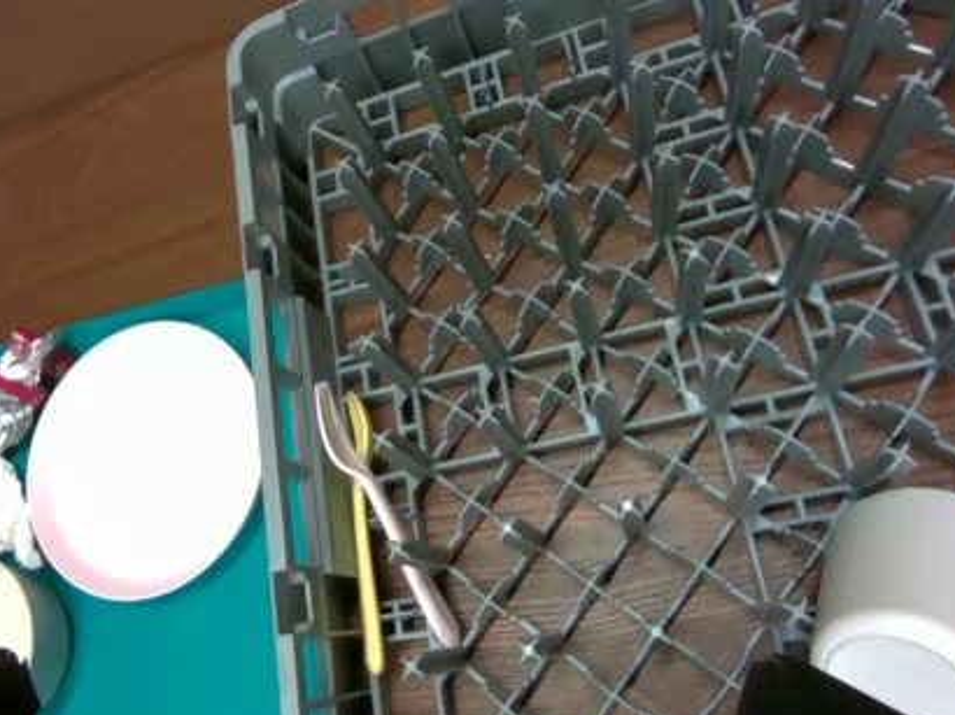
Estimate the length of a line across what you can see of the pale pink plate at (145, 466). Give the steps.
True size ≈ 18.5 cm
Opposite edges: (132, 328), (151, 598)
Size in pixels = √((151 − 132)² + (598 − 328)²) = 271 px
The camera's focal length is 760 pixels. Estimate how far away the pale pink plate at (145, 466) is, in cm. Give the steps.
Depth = focal length × true size / size in pixels = 760 × 18.5 / 271 = 51.9 cm
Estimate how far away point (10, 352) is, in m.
0.527
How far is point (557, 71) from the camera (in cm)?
47.7
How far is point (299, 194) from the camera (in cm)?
49.0
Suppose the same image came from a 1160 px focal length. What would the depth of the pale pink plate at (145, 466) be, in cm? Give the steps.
Depth = focal length × true size / size in pixels = 1160 × 18.5 / 271 = 79.2 cm
